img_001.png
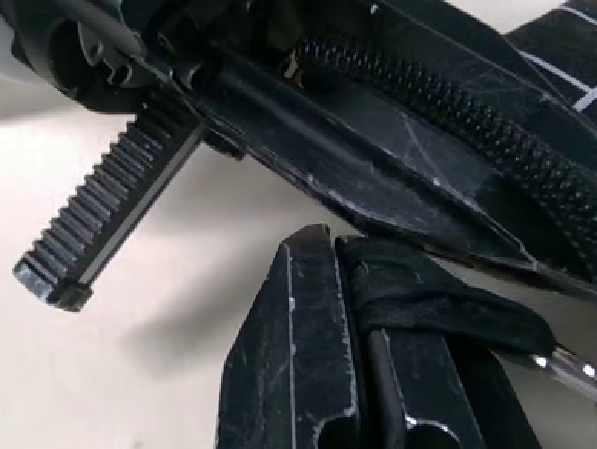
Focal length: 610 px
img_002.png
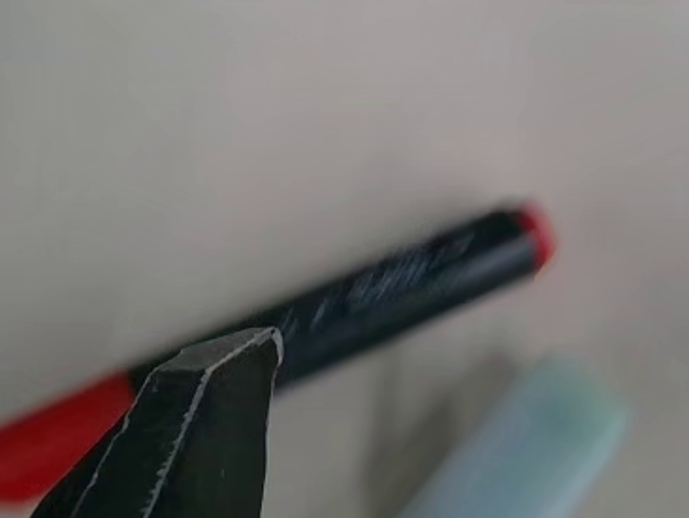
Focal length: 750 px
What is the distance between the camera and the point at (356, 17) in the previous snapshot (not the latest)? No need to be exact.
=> The depth is 96 mm.
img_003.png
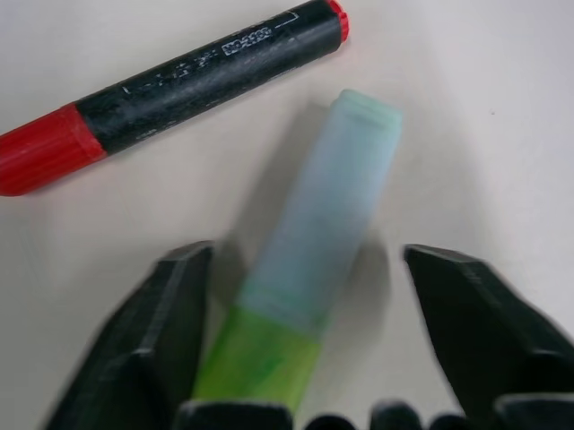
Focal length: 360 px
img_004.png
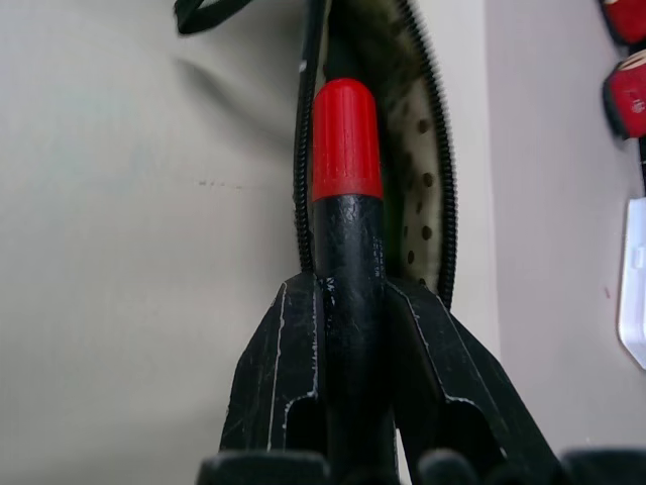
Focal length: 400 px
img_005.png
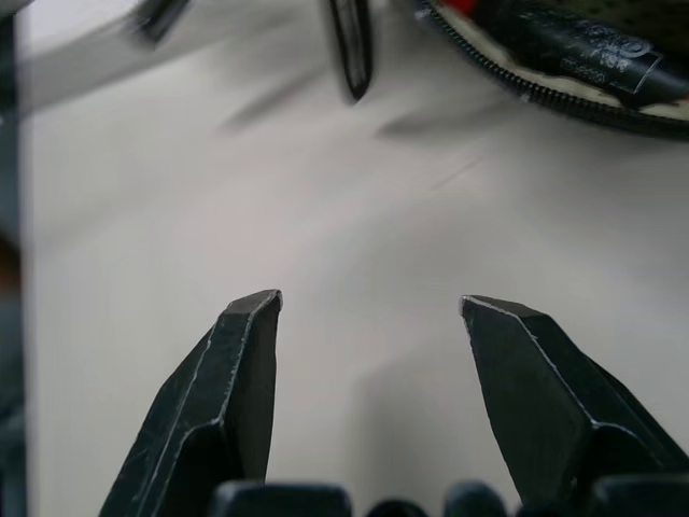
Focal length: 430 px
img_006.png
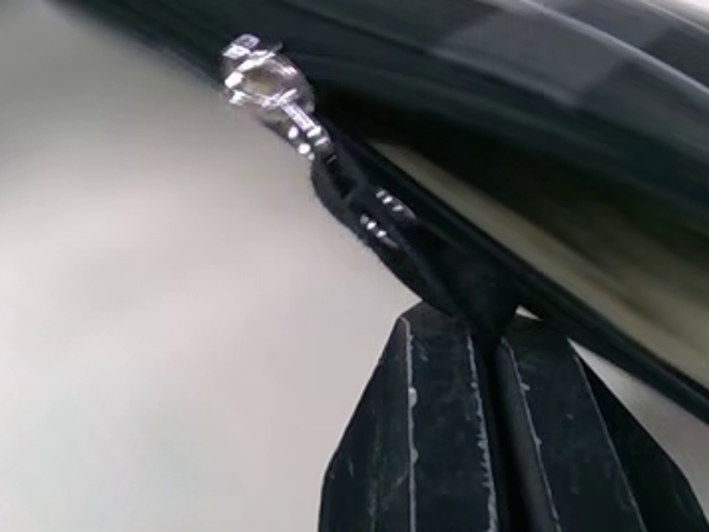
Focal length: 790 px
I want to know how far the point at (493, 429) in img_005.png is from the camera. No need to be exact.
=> Its depth is about 83 mm.
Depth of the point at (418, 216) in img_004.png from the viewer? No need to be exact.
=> Roughly 130 mm from the viewpoint.
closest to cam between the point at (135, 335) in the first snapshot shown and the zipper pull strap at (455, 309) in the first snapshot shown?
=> The nearer one is the zipper pull strap at (455, 309) in the first snapshot shown.
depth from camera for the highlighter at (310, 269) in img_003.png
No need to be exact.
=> I'd estimate 94 mm.
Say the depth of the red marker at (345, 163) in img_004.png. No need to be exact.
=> Approximately 99 mm.
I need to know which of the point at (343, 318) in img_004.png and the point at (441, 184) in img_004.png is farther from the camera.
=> It would be the point at (441, 184) in img_004.png.
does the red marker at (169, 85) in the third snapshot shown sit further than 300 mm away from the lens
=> No.
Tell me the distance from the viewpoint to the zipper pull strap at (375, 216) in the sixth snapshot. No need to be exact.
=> Approximately 91 mm.
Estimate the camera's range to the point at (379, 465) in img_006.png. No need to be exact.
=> 67 mm from the camera.
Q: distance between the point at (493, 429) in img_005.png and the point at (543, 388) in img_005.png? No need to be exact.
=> The distance is about 20 mm.
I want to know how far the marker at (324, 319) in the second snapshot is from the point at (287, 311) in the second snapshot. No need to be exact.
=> About 8 mm.
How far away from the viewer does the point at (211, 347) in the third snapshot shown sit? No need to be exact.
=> It's about 93 mm away.
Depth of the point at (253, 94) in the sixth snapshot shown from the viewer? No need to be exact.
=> Around 100 mm.
